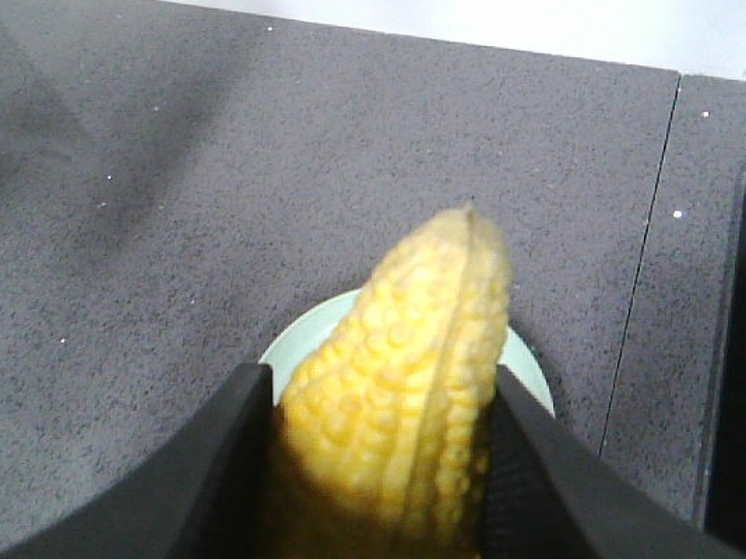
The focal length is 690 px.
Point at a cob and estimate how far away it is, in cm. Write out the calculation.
Location: (377, 456)
Opposite edges: (283, 393), (486, 418)
Span in the image = sqrt((486 - 283)**2 + (418 - 393)**2) = 205 px
Real span ~ 3.4 cm
Depth = focal length * real span / span in the image = 690 * 3.4 / 205 = 11.4 cm
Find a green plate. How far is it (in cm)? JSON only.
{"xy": [302, 337], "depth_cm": 47.3}
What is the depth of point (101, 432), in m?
0.457
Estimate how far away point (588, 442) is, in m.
0.425
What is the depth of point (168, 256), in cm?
54.2
